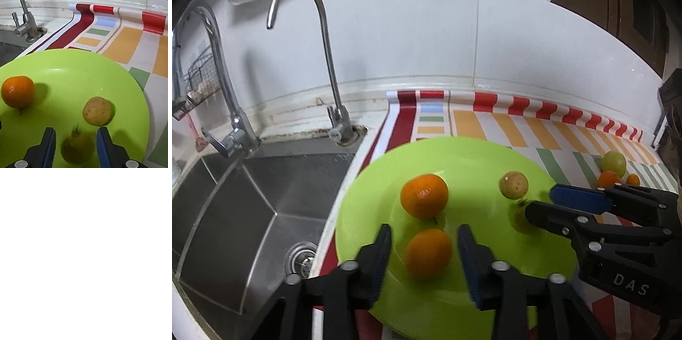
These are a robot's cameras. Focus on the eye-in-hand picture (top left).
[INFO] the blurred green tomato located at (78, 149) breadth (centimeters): 3
